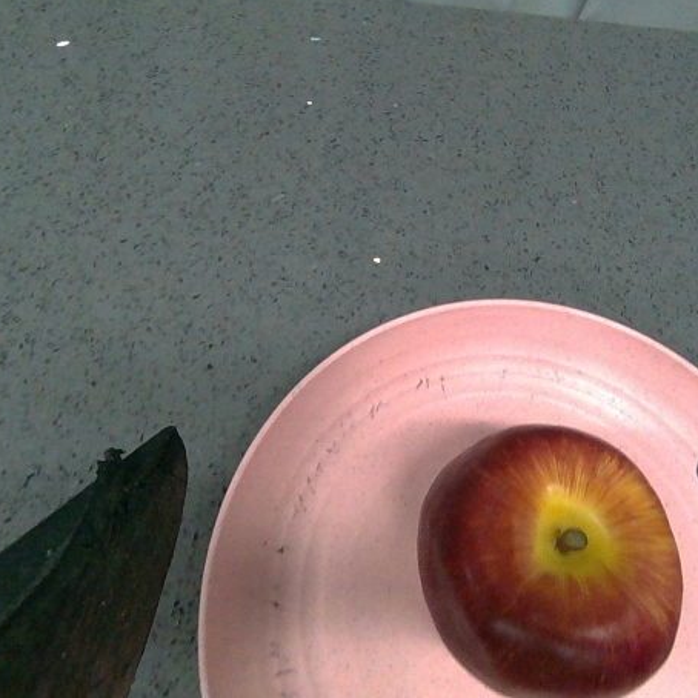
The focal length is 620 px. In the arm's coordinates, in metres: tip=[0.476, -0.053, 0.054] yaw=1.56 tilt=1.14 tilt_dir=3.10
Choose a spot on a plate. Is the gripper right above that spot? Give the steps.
Plate: at (312, 601)
Where the gripper would land: (373, 616)
Error right in the image: about -0.022 m
Error up in the image: about 0.004 m
Image right, in the arm's axes = (cos(yaw), sin(yaw)) = (cos(1.56), sin(1.56)) = (0.011, 1.000)
Image up, in the arm's axes = (-sin(yaw), cos(yaw)) = (-1.000, 0.011)
Move = error right * image right + error up * image up = -0.022 * (0.011, 1.000) + 0.004 * (-1.000, 0.011) = (-0.004, -0.022) m
Target = tip + move = (0.476, -0.053) + (-0.004, -0.022) = (0.472, -0.075) m
Distance to move = sqrt((-0.004)^2 + (-0.022)^2) = 0.022 m
Lined up (within 0.02 m)? 0.022 >= 0.02, so no
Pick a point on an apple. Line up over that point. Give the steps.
Apple: at (549, 560)
Where the gripper would land: (373, 616)
Error right in the image: about 0.041 m
Error up in the image: about 0.002 m
Image right, in the arm's axes = (cos(yaw), sin(yaw)) = (cos(1.56), sin(1.56)) = (0.011, 1.000)
Image up, in the arm's axes = (-sin(yaw), cos(yaw)) = (-1.000, 0.011)
Move = error right * image right + error up * image up = 0.041 * (0.011, 1.000) + 0.002 * (-1.000, 0.011) = (-0.002, 0.041) m
Target = tip + move = (0.476, -0.053) + (-0.002, 0.041) = (0.474, -0.012) m
Distance to move = sqrt((-0.002)^2 + 0.041^2) = 0.041 m
Lined up before moving (within 0.02 m)? 0.041 >= 0.02, so no
